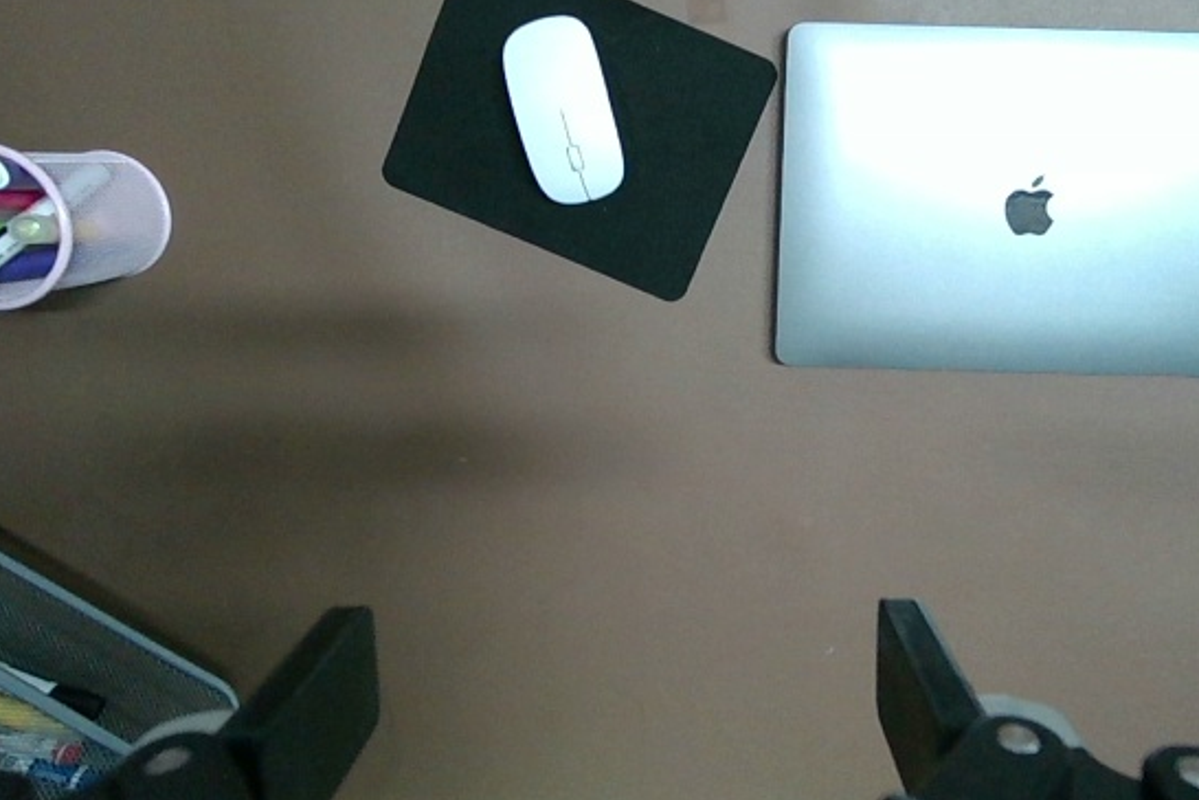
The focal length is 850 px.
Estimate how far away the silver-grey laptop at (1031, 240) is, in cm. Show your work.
True size ≈ 20.7 cm
Edges: (1028, 369), (1037, 31)
Size in the image = √((1037 - 1028)² + (369 - 31)²) = 338 px
Distance from the camera = focal length · true size / size in the image = 850 · 20.7 / 338 = 52.1 cm
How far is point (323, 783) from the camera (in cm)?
12.9
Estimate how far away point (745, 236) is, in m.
0.54
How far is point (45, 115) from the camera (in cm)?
53.5
